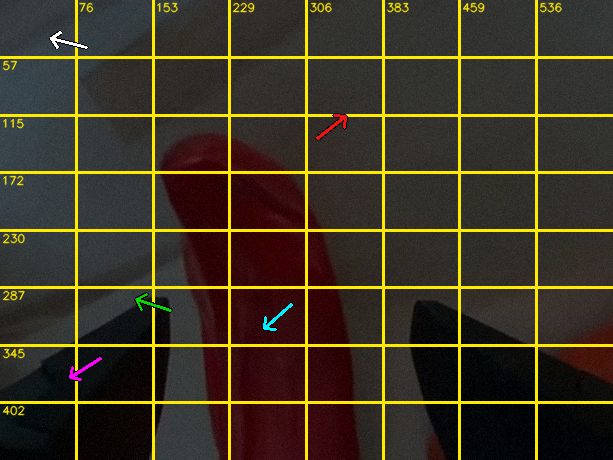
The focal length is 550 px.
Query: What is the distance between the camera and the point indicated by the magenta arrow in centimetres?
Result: 6.8
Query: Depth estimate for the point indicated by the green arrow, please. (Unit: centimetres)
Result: 13.3
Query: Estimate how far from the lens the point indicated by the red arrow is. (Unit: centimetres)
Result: 11.1
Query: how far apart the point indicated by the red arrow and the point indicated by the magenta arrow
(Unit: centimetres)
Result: 7.1
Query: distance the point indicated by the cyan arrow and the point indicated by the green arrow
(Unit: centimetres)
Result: 4.0
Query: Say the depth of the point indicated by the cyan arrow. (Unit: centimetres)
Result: 11.0
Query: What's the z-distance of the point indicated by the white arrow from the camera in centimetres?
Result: 10.4
